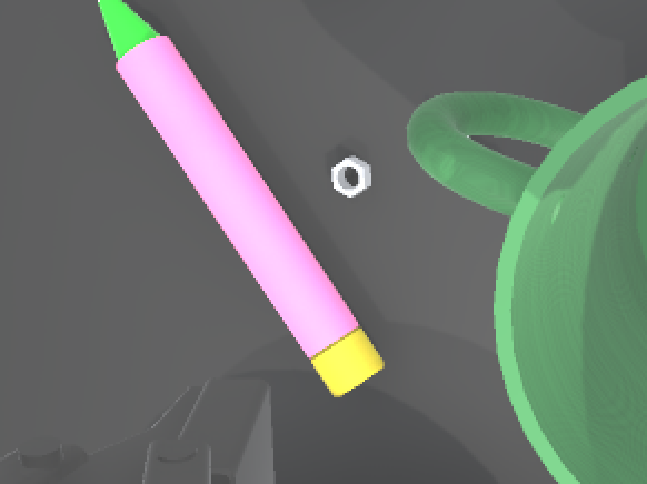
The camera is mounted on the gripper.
camera to the nut at (343, 183) distance pls
A: 69.2cm B: 32.4cm
B: 32.4cm
Estimate the distance between the camera and the marker at (239, 198).
A: 23.0cm B: 32.4cm
B: 32.4cm
Point (552, 34) and point (216, 251): which one is nearer to the camera?
A: point (216, 251) B: point (552, 34)
B: point (552, 34)
Between the nut at (343, 183) and the marker at (239, 198), what's the distance?
A: 5.4cm B: 2.9cm
B: 2.9cm
How far off is point (214, 105) from whoever took this picture?
A: 64.8cm B: 34.0cm C: 123.3cm
B: 34.0cm
